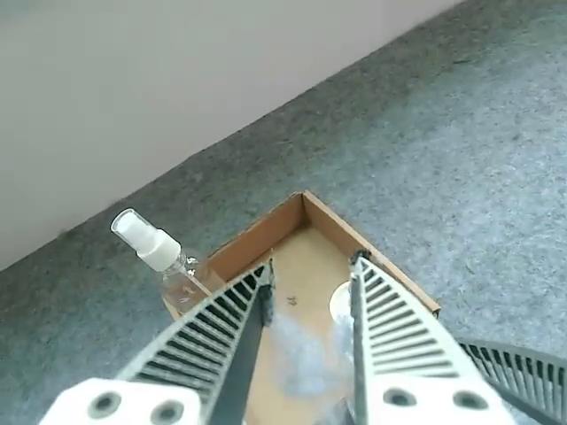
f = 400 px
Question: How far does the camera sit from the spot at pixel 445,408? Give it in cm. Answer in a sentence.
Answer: The depth at the spot at pixel 445,408 is 7 centimeters.

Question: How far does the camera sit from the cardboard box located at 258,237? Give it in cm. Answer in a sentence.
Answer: The depth at the cardboard box located at 258,237 is 36 centimeters.

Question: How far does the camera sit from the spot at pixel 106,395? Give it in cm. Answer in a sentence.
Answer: The depth at the spot at pixel 106,395 is 8 centimeters.

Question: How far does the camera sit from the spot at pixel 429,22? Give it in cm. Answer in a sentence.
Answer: The depth at the spot at pixel 429,22 is 54 centimeters.

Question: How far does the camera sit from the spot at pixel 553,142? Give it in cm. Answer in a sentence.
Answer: The depth at the spot at pixel 553,142 is 38 centimeters.

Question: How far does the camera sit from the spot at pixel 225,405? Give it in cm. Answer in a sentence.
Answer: The depth at the spot at pixel 225,405 is 9 centimeters.

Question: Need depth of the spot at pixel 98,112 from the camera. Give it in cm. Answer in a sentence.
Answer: The distance between the lens and the spot at pixel 98,112 is 39 centimeters.

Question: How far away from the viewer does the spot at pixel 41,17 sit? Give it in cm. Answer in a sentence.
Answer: Along the camera's viewing axis, the spot at pixel 41,17 is 32 centimeters out.

